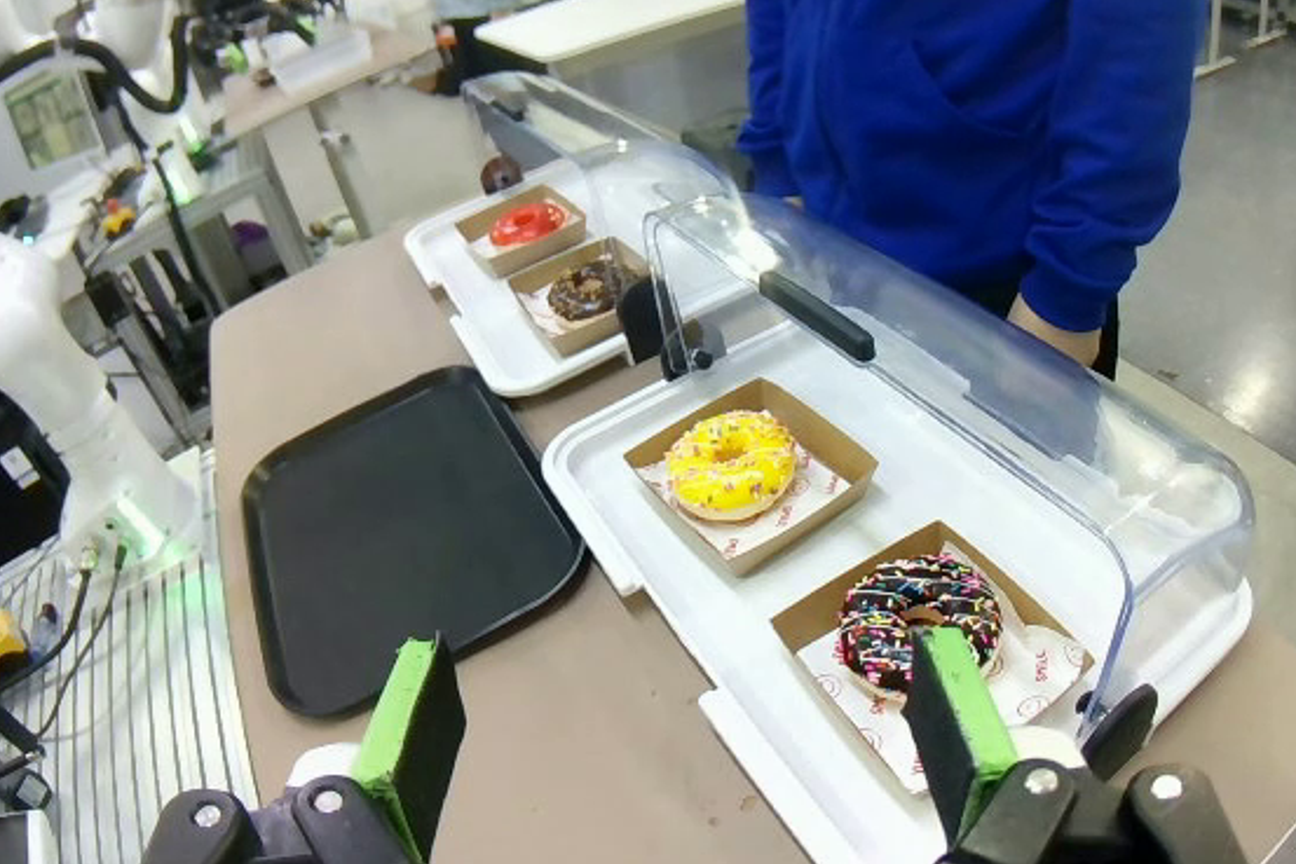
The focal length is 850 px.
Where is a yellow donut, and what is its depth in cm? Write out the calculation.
Pixel: (732, 462)
Opposite edges: (666, 467), (795, 467)
Apparent size = 795 − 666 = 129 px
Actual size ≈ 9.1 cm
Distance from the camera = focal length × actual size / apparent size = 850 × 9.1 / 129 = 60.0 cm
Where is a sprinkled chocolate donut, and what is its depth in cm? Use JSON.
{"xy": [940, 591], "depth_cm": 46.8}
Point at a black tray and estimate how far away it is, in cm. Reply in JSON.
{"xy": [404, 520], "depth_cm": 65.0}
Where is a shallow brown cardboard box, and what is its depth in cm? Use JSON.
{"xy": [816, 436], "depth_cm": 60.9}
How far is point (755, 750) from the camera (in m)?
0.43
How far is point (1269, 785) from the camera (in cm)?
36.5
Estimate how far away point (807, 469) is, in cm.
60.0
